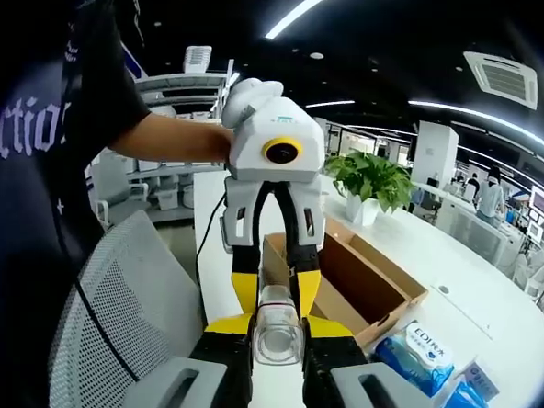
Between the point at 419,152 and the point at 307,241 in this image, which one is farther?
the point at 419,152

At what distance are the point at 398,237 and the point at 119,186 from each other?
2.33 meters

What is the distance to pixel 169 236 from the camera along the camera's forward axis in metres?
2.08

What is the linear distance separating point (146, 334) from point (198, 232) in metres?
0.44

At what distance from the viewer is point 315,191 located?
0.18 meters

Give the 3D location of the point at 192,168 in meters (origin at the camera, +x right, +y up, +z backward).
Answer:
(-0.896, 0.416, -2.049)

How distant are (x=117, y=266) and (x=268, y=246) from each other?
29.5 cm

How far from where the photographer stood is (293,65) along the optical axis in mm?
3209

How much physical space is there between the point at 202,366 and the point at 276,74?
4823 mm

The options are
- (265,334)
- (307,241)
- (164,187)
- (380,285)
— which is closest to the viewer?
(265,334)

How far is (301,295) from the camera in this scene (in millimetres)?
141

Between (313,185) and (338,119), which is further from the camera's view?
(338,119)

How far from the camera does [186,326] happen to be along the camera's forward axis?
0.25 meters

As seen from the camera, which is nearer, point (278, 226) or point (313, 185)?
point (313, 185)

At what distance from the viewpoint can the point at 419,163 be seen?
13.689 ft

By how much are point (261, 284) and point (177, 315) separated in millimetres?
198

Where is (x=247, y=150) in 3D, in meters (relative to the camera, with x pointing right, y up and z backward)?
(-0.018, 0.040, -0.139)

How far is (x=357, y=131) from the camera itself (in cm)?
550.0

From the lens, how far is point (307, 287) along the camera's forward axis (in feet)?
0.47

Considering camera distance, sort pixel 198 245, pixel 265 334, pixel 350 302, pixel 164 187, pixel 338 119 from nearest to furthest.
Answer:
pixel 265 334
pixel 350 302
pixel 198 245
pixel 164 187
pixel 338 119

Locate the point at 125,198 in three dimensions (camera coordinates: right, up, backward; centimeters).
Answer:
(-162.5, 10.8, -171.1)

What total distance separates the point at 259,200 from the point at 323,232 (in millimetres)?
65

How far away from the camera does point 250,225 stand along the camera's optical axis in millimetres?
160
